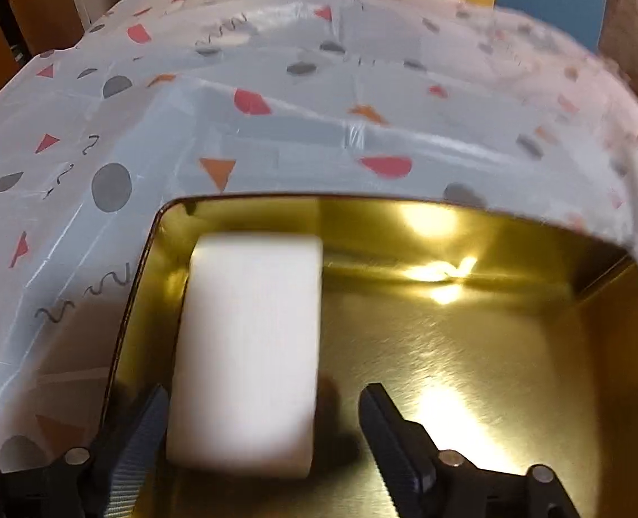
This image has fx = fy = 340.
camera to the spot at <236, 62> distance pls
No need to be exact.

28 centimeters.

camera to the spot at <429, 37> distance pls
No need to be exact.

38 centimeters.

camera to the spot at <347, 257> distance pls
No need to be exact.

17 centimeters.

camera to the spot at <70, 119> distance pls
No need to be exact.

24 centimeters.

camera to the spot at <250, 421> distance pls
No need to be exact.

11 centimeters.

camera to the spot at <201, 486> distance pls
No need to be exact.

12 centimeters.

